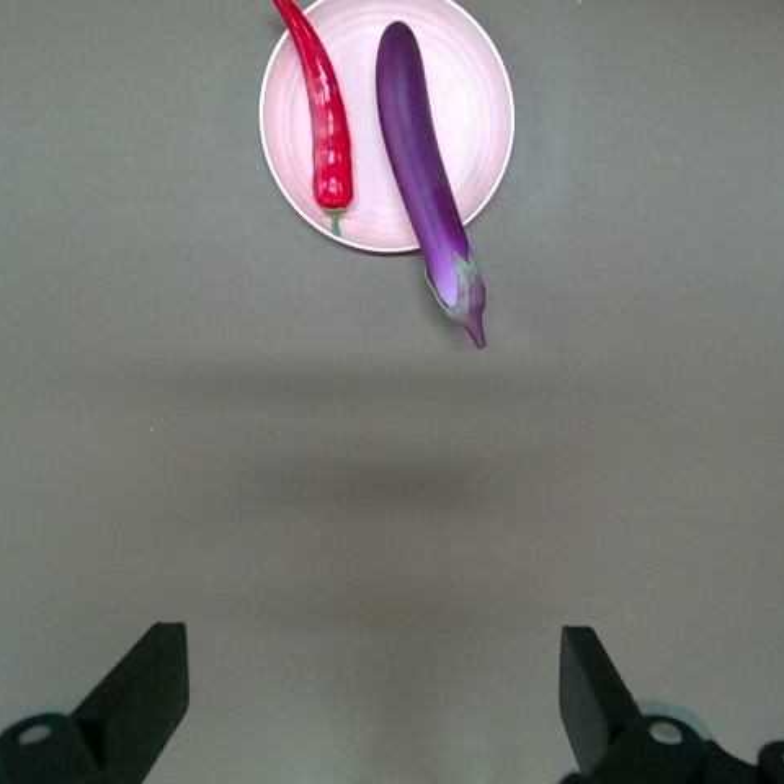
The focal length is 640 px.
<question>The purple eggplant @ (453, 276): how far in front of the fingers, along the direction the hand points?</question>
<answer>31.9cm</answer>
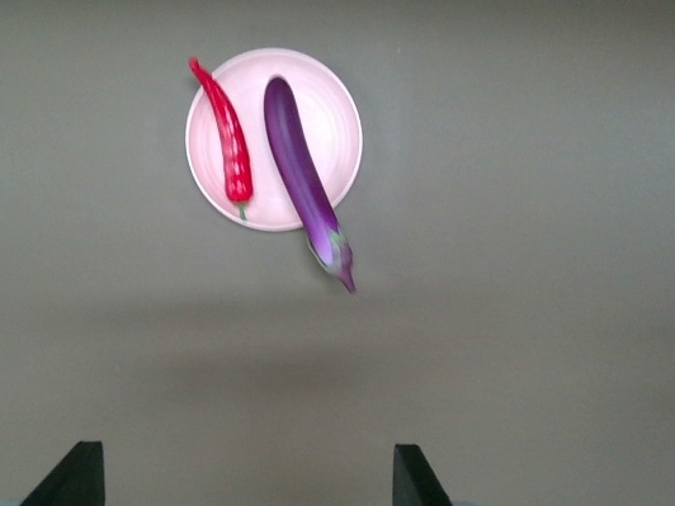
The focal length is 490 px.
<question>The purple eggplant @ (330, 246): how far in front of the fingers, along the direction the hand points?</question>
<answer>36.1cm</answer>
